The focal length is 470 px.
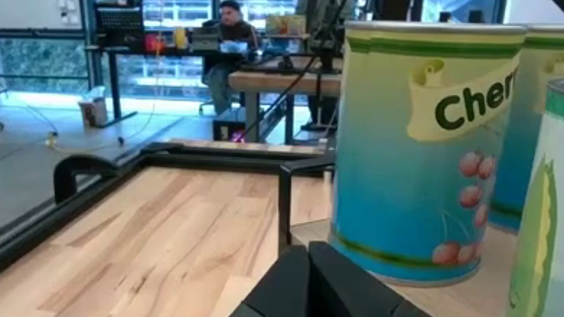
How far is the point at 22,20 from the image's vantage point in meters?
4.952

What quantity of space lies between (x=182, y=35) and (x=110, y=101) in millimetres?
1106

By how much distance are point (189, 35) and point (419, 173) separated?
467.7 centimetres

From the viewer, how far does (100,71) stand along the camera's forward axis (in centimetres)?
498.1

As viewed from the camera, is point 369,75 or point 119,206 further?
point 119,206

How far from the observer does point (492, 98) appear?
16.8 centimetres

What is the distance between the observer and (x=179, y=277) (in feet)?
1.518

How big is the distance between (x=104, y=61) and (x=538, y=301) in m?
5.327

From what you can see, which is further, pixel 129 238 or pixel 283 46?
pixel 283 46

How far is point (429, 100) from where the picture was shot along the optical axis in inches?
6.55

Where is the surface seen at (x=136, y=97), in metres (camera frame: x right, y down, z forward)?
(-1.590, -0.664, 5.057)

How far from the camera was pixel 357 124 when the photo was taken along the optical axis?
0.183m

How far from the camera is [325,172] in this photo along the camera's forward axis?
79.4cm

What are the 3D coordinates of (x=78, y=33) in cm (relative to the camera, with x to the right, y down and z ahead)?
(-218.8, -133.8, 497.8)

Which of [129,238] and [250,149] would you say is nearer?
[129,238]

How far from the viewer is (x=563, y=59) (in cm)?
20.1

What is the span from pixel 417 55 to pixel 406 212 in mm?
58
